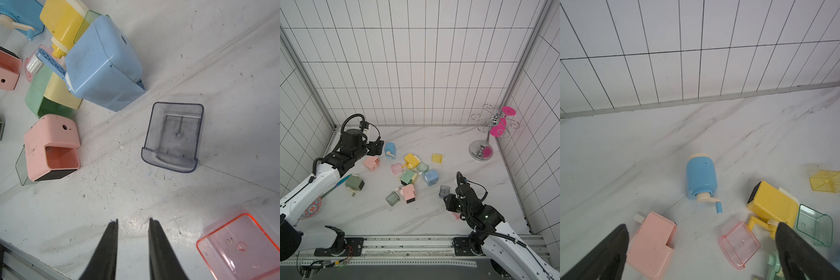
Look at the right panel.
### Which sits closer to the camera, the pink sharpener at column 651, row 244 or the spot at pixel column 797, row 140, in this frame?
The pink sharpener at column 651, row 244

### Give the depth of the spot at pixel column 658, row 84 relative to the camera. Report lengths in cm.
43.7cm

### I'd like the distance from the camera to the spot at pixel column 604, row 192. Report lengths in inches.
12.8in

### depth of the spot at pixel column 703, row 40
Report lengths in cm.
37.4cm

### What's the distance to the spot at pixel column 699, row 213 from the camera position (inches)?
12.6in

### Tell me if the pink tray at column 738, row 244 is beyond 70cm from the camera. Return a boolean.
False

